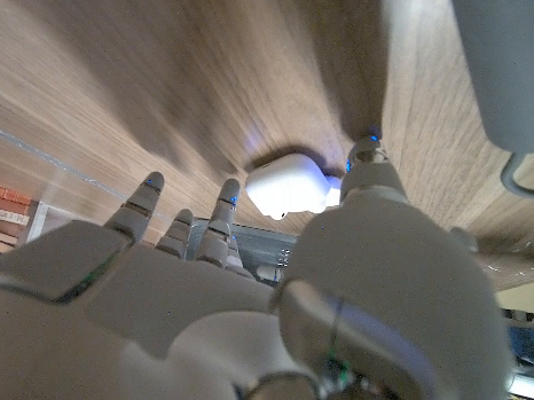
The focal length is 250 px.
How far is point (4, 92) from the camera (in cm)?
16.4
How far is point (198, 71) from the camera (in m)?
0.117
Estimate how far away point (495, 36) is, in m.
0.063
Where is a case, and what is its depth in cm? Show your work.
Location: (292, 183)
Edges: (289, 153), (299, 211)
Apparent span = √((299 - 289)² + (211 - 153)²) = 59 px
Real span ≈ 3.9 cm
Depth = focal length · real span / apparent span = 250 · 3.9 / 59 = 16.5 cm
